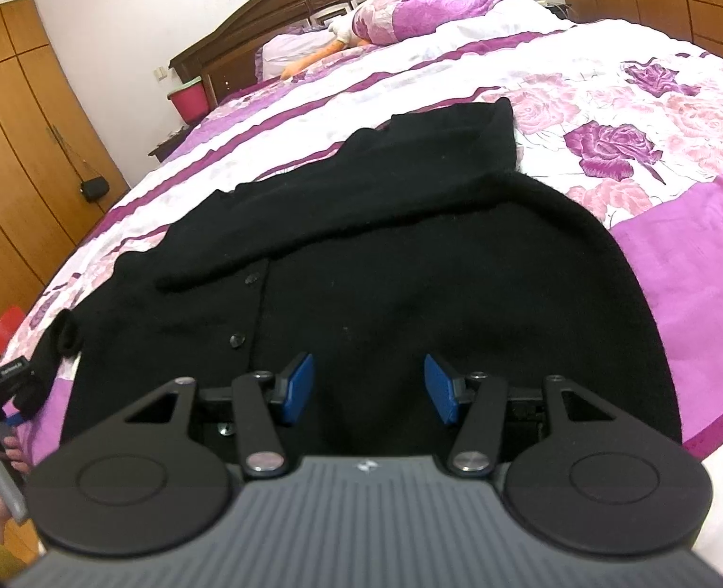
[request] How far is it from the spot at column 322, row 210 over to the spot at column 640, row 335 in cm?
[reply] 23.5 cm
[request] In this image, which is closer: the spot at column 322, row 210 or the spot at column 164, row 59?
[reply] the spot at column 322, row 210
[request] Which has the larger distance to the camera, the spot at column 564, row 328 or the spot at column 158, row 116?
[reply] the spot at column 158, row 116
[request] Let me know the depth of the spot at column 640, row 335. Answer in cm.
[reply] 11.5 cm
[request] How far is the spot at column 203, row 266 from where the picture was taken in cm?
[reply] 28.7 cm
